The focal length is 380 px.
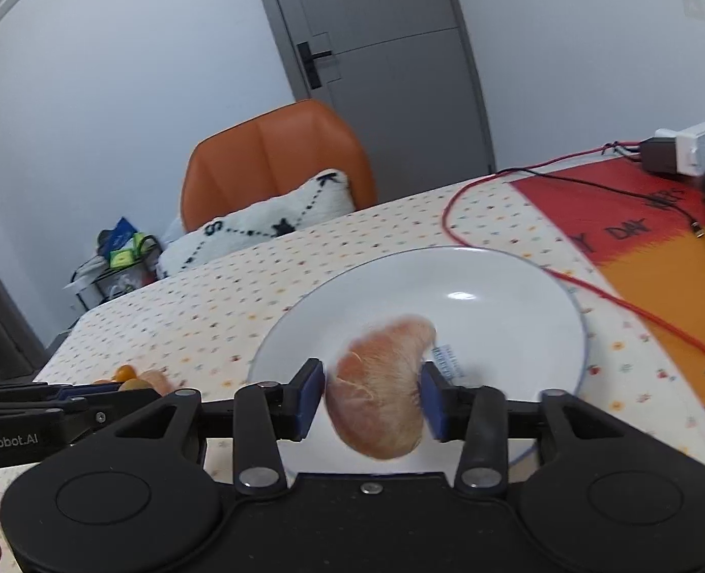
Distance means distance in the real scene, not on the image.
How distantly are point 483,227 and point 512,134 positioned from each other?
52.99 inches

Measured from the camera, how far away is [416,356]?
13.3 cm

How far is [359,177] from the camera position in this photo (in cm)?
83.7

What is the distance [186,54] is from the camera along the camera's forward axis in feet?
4.79

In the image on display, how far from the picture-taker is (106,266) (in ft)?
5.96

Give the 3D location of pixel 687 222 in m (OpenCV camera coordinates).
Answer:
(0.336, -0.062, 0.266)

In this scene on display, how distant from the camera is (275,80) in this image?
1.57m

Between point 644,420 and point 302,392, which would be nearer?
point 302,392

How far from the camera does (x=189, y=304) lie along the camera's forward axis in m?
0.45

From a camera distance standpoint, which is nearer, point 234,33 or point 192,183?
point 192,183

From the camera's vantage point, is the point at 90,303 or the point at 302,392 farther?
the point at 90,303

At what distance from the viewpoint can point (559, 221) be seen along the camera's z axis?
0.34 m

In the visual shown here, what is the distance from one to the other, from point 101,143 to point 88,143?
0.10 m

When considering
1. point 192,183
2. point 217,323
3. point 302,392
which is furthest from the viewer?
point 192,183

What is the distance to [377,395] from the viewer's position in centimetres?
11.8

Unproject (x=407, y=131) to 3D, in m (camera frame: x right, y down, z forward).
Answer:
(0.263, -0.751, 1.723)

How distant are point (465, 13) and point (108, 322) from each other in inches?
71.63

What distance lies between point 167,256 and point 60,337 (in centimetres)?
227.3

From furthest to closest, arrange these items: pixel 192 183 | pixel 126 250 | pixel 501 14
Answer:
pixel 126 250 > pixel 501 14 > pixel 192 183

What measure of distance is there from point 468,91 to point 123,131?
70.33 inches

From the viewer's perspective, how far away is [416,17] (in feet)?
4.67

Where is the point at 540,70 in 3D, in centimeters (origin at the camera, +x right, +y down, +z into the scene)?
(62.1, -71.9, 100.3)

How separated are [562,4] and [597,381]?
3.512 ft
